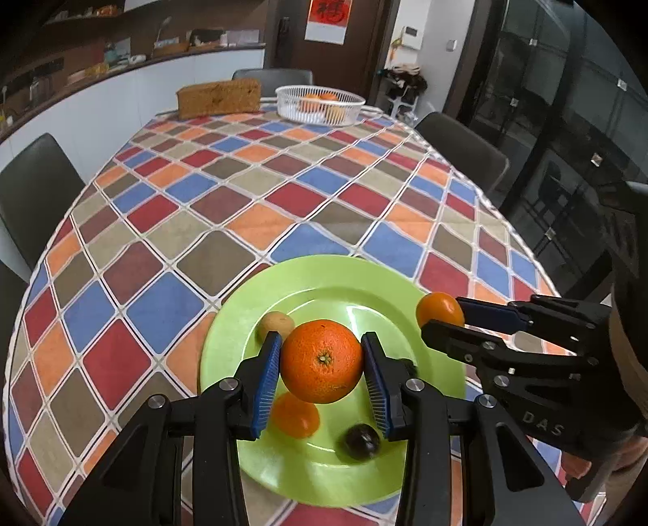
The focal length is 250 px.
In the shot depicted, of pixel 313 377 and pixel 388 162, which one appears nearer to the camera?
pixel 313 377

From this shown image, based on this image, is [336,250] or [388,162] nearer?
[336,250]

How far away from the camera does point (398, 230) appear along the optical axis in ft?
1.083

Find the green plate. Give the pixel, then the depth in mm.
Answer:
(324, 279), 238 mm

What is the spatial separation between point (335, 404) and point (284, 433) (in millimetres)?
46

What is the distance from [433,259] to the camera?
0.999ft

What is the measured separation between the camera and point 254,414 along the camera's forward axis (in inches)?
2.67

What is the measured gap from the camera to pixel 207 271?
0.242 m

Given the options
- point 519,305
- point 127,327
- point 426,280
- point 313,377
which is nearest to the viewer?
point 313,377

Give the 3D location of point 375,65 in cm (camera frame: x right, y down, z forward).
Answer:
(46.3, -179.1, 152.5)

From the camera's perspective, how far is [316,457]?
0.471 feet

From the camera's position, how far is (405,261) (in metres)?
0.292

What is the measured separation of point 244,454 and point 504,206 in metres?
1.625

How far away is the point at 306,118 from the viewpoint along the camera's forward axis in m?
0.576

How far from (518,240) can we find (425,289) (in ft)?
1.035

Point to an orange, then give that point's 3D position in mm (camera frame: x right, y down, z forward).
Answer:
(322,361), at (0, 35, 97)

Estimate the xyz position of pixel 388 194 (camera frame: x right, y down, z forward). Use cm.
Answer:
(11.2, -13.4, 38.9)

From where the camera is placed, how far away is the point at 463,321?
14.3 centimetres

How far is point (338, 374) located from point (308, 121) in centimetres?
66.3
